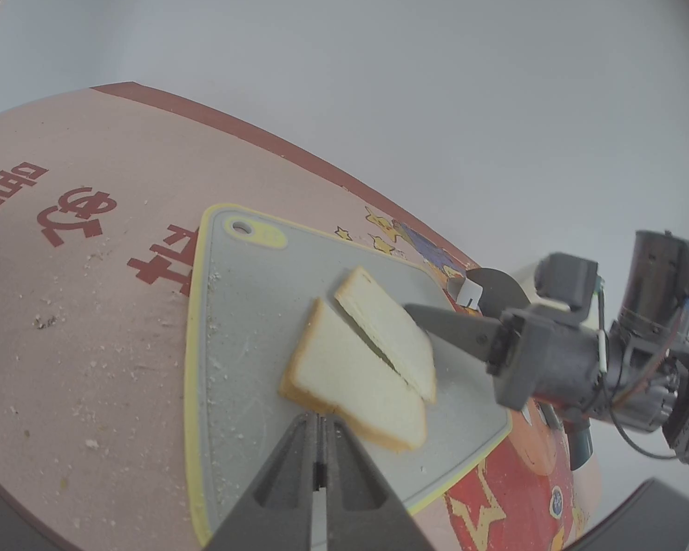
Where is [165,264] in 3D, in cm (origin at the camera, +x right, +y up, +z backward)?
(-8.9, 0.7, -10.1)

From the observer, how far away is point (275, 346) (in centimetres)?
10.6

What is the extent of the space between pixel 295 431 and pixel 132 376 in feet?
0.203

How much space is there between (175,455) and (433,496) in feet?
0.398

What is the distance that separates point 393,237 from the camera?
32.5 centimetres

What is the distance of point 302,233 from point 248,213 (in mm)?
45

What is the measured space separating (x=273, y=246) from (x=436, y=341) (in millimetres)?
149

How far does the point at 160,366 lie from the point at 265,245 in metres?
0.100

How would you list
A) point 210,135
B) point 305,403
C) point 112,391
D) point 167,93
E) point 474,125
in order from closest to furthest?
point 112,391
point 305,403
point 210,135
point 167,93
point 474,125

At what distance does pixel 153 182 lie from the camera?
13.6cm

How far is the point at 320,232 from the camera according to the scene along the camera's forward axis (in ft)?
0.689

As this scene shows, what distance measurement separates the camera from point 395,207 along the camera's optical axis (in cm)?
46.9

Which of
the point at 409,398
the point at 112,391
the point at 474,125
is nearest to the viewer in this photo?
the point at 112,391

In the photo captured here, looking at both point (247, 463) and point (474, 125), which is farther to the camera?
point (474, 125)

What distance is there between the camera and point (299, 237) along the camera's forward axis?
185mm

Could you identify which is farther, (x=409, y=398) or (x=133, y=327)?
(x=409, y=398)

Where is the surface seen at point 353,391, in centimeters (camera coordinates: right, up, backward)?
(0.5, -4.8, -9.4)

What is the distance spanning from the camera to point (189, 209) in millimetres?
139

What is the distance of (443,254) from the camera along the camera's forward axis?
17.36 inches

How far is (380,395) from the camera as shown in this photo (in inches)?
3.95

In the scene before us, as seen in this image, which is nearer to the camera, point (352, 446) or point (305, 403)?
point (352, 446)

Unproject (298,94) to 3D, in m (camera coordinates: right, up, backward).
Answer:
(-0.068, 0.309, -0.354)

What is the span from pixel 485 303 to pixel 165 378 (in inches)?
13.79
